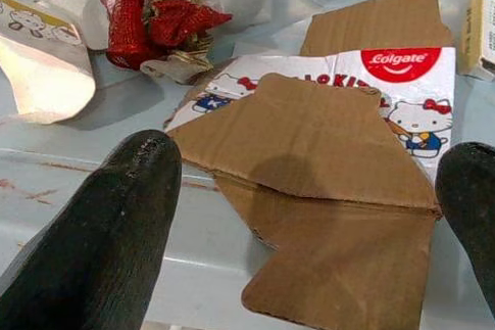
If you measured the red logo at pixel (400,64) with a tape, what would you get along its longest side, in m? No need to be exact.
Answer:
About 0.03 metres
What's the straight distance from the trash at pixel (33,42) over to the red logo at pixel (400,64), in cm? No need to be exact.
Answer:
About 16 centimetres
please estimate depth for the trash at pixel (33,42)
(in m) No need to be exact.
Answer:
About 0.18 metres
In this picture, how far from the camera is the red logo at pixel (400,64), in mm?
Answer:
About 184 millimetres
